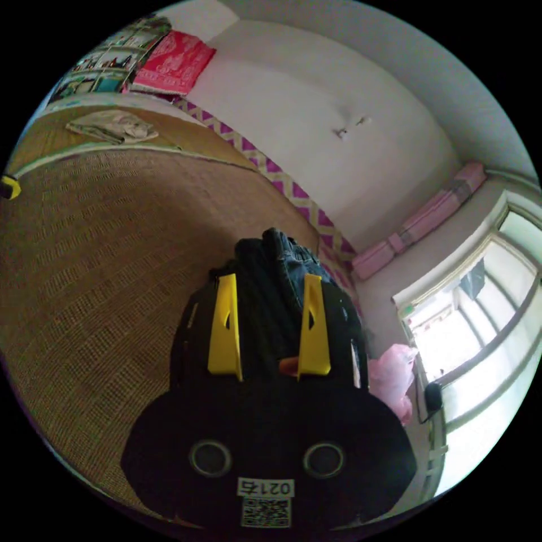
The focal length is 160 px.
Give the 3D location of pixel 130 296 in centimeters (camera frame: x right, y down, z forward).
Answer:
(-22.6, 3.4, 19.5)

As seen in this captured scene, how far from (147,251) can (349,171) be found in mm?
1681

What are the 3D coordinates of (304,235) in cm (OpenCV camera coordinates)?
(22.4, -27.5, 108.3)

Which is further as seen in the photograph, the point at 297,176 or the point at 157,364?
the point at 297,176

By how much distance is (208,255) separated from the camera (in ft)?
1.209

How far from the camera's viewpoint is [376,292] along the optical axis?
3.702ft

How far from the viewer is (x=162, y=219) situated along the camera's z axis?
317mm

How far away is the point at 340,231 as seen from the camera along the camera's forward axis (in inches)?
59.27

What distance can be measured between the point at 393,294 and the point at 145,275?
1.344 m

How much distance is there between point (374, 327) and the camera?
915 mm

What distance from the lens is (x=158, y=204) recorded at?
329 mm

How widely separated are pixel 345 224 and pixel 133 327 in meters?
1.699

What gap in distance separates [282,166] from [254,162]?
11.61 inches

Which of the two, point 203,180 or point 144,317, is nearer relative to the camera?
point 144,317

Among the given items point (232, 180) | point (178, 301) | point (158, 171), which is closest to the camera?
point (178, 301)

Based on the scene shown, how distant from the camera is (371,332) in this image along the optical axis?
0.885m

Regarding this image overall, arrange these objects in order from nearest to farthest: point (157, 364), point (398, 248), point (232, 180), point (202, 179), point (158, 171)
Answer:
point (157, 364)
point (158, 171)
point (202, 179)
point (232, 180)
point (398, 248)

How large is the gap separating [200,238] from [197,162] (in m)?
0.532

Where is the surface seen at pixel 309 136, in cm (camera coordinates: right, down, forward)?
(36.2, -133.6, 118.9)

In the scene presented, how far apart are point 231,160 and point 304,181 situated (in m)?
0.744

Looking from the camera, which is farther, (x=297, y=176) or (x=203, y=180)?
(x=297, y=176)

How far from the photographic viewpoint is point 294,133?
1.204 metres

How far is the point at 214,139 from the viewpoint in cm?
108.7
